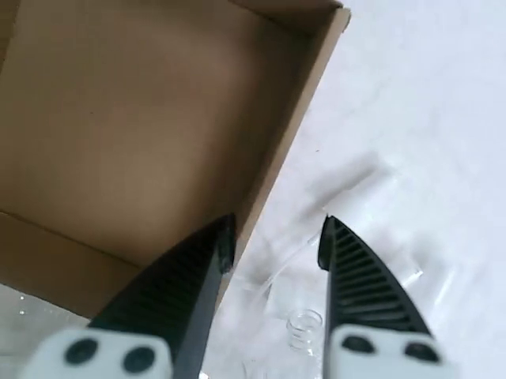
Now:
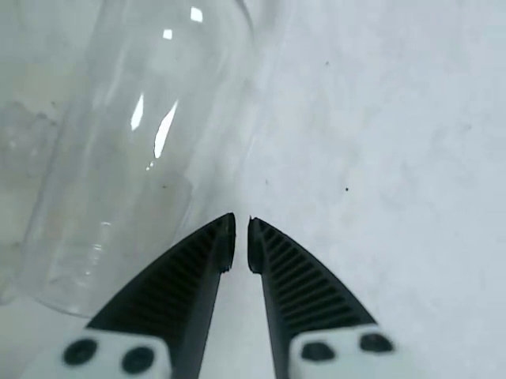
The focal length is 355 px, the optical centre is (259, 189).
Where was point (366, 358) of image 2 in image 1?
on the gripper
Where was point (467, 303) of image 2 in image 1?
out of view
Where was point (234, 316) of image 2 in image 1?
out of view
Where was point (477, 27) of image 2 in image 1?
out of view
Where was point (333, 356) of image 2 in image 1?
on the gripper
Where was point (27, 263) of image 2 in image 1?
out of view
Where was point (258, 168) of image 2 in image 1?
out of view
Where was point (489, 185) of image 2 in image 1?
out of view
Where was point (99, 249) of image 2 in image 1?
out of view
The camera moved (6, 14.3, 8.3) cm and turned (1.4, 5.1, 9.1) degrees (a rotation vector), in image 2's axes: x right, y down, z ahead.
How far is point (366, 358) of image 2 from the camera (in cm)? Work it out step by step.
In image 1: it moves with the camera, so can't triangulate
Estimated depth: about 7.2 cm
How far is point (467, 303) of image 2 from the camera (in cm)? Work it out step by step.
In image 1: out of view, so can't triangulate
Estimated depth: about 15.8 cm
